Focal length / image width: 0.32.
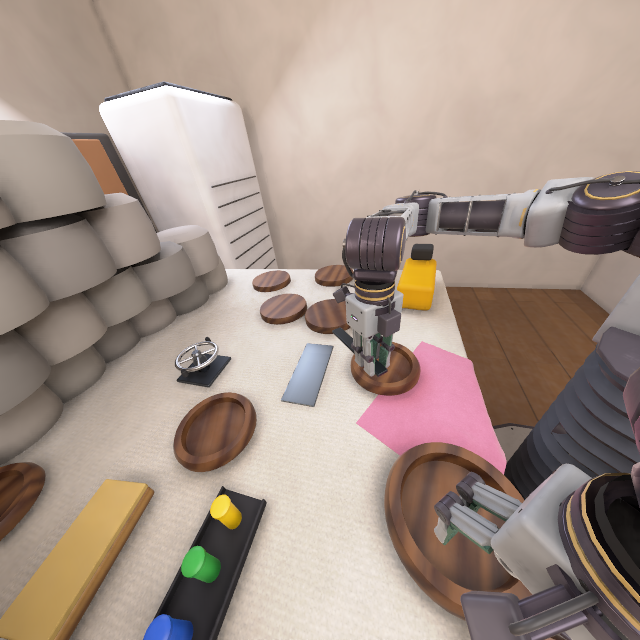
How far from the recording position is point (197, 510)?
42.3 centimetres

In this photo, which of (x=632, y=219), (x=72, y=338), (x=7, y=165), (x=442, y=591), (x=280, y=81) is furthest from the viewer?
(x=280, y=81)

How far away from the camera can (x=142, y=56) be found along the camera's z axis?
1.917 meters

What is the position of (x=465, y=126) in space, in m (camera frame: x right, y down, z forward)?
(1.035, -1.377, 1.666)

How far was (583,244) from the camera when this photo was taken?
421mm

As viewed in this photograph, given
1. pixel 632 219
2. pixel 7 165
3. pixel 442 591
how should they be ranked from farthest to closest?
pixel 7 165 > pixel 632 219 > pixel 442 591

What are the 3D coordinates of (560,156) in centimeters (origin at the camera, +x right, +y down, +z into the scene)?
(167.5, -113.9, 163.1)

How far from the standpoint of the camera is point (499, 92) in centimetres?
153.3

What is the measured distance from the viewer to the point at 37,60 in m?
1.548

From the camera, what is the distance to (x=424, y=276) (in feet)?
2.720

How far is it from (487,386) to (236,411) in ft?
4.848

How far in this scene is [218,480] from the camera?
0.459m

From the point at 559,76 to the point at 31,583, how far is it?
2.872 m

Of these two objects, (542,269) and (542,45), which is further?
(542,269)

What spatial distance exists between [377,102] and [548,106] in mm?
1095

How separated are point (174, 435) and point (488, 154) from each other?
2.465 m

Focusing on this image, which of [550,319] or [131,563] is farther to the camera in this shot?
[550,319]

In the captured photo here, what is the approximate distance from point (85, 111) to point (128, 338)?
2.236 metres

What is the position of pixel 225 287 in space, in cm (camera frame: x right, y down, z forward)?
(-47.6, -16.4, 118.0)

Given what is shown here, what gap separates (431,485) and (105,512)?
22.03 inches

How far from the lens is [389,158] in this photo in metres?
1.886

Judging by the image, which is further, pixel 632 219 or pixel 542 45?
pixel 542 45

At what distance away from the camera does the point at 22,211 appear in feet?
1.390
